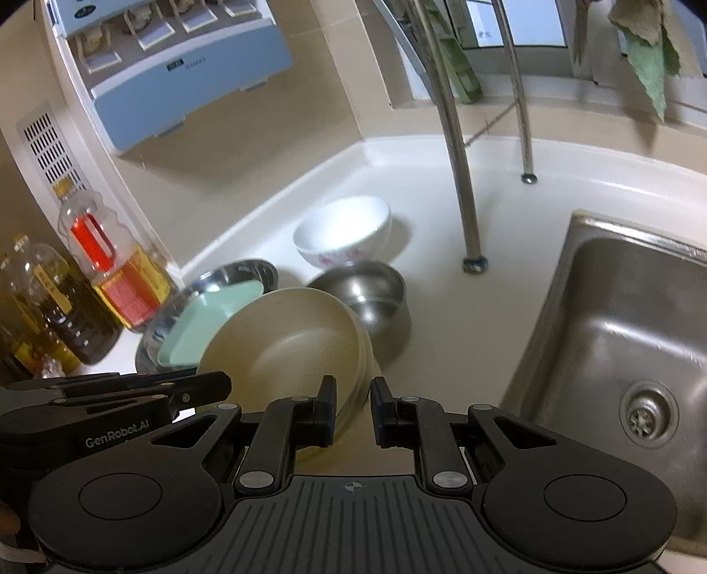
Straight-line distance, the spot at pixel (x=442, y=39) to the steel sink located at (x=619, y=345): 58 centimeters.
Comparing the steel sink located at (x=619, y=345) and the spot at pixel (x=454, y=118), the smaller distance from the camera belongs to the spot at pixel (x=454, y=118).
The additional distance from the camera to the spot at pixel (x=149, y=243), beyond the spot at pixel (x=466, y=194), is 21 centimeters.
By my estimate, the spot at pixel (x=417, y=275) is 38 centimeters from the camera.
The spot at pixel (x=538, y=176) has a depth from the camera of 46 centimeters.
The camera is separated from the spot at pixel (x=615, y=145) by 34 centimeters.
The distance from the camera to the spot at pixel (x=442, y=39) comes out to 41 centimeters.
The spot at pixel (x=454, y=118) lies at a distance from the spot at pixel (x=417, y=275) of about 18 centimeters.
